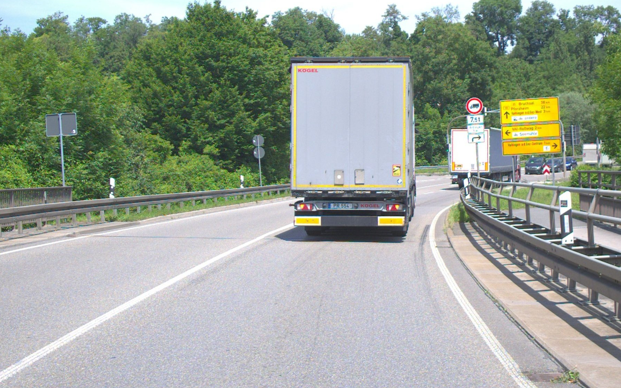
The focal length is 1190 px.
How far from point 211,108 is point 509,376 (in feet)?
180

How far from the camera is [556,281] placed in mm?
15223

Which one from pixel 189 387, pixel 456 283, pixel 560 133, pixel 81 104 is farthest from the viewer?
pixel 560 133

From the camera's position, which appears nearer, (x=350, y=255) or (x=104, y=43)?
(x=350, y=255)

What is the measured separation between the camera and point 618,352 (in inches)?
376

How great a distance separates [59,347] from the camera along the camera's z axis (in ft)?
33.8

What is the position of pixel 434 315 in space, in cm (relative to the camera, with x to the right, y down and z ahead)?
(132, 129, 1265)

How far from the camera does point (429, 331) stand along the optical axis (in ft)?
37.5

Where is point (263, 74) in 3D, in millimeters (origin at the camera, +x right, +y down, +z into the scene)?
(-2592, -6610, 66450)

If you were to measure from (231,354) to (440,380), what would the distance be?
187 cm

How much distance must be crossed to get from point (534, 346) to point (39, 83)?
27.7m

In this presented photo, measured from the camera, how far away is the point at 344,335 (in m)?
11.1

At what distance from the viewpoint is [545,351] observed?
10208mm

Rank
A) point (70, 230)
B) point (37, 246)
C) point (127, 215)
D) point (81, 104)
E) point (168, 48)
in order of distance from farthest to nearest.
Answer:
point (168, 48) → point (81, 104) → point (127, 215) → point (70, 230) → point (37, 246)

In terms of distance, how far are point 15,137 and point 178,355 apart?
87.5 feet

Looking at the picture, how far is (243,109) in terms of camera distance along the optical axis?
64.2 metres

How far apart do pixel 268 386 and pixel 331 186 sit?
16.6m

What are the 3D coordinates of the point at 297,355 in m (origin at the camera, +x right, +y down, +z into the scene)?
(-0.11, 1.35, 9.98)

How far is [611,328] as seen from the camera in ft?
35.6

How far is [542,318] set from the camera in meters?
12.0

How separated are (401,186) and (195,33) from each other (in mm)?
44284

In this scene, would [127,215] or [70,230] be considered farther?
[127,215]

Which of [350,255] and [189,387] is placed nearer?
[189,387]
